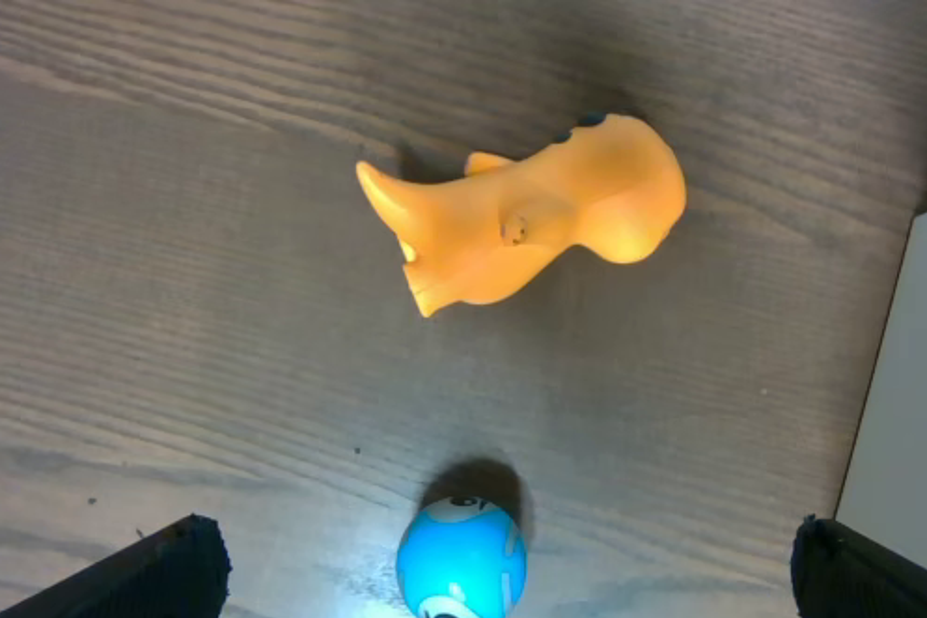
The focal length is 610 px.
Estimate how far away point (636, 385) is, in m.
0.317
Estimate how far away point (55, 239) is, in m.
0.317
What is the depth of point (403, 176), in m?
0.324
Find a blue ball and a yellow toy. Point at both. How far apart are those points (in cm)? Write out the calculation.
Blue ball: pixel (463, 551), depth ≈ 25.3 cm
Yellow toy: pixel (592, 195), depth ≈ 26.5 cm
Offset across the image ≈ 16.2 cm
Depth offset = 26.5 − 25.3 = 1.2 cm
Distance = √(offset across the image² + depth offset²) = √(16.2² + 1.2²) = 16.2 cm
